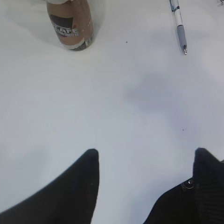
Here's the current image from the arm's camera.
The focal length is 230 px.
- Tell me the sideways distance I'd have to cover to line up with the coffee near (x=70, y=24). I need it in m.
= left by 0.102
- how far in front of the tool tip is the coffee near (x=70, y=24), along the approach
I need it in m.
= 0.231
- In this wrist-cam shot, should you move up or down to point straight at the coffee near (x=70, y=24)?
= up
